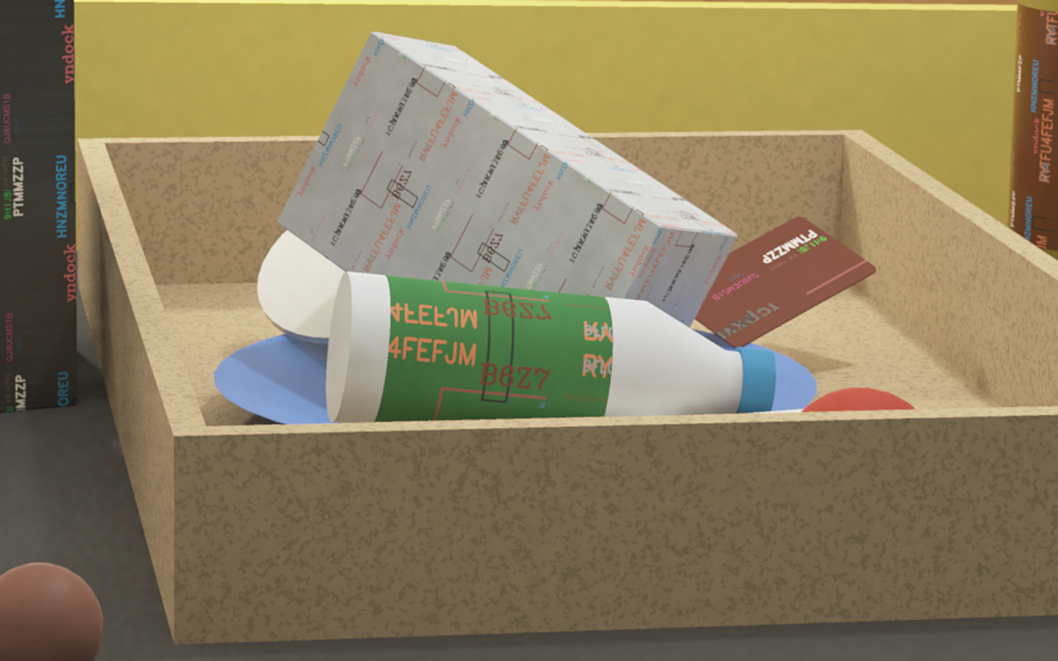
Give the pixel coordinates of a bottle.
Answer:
(523, 356)

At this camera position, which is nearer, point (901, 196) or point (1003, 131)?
point (901, 196)

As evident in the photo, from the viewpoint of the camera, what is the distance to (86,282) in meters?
1.840

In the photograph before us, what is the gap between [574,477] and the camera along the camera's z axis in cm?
134.4

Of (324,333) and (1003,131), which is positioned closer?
(324,333)

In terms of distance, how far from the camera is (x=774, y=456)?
135.5 cm

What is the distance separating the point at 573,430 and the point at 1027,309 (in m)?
0.364

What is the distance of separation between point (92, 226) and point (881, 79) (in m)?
0.507

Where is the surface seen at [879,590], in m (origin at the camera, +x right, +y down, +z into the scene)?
(0.126, 0.093, 1.373)

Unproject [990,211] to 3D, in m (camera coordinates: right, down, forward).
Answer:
(0.254, -0.065, 2.101)

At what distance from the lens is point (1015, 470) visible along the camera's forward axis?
4.499ft

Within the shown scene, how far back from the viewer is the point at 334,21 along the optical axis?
2056mm

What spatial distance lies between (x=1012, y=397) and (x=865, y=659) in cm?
36.0

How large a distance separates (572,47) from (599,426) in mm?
749

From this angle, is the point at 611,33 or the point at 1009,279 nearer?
the point at 1009,279

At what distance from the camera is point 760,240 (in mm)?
1760

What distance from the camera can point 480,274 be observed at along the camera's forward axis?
158.9 centimetres

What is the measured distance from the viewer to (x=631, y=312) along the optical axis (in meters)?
1.496
